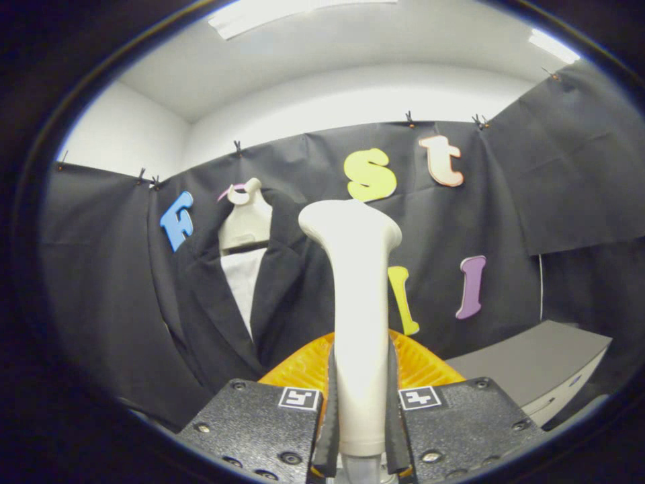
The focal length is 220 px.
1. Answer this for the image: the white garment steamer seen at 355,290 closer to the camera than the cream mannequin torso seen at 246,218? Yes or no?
Yes
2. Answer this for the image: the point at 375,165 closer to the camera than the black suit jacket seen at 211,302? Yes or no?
No
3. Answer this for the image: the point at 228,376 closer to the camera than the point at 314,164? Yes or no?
Yes
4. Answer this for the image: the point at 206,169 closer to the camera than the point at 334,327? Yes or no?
No
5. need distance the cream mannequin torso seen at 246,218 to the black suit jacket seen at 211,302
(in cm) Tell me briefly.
Best guess: 17.7 cm.
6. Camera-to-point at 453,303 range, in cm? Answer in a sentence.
It's about 72.3 cm away.
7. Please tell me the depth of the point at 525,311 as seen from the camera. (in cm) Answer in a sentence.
The depth is 60.7 cm.
